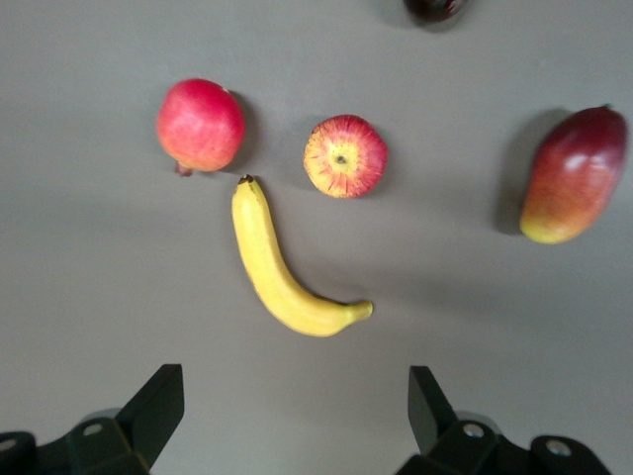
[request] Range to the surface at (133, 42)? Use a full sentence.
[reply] The distance from the camera to the surface at (133, 42) is 36.9 centimetres.
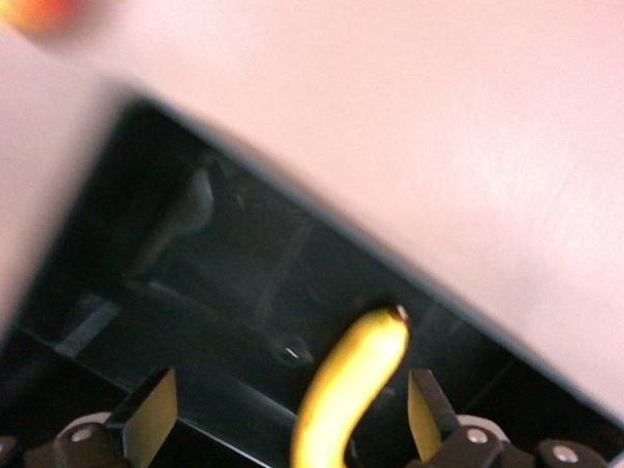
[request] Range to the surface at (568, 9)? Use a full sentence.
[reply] The distance from the camera to the surface at (568, 9) is 24.8 centimetres.
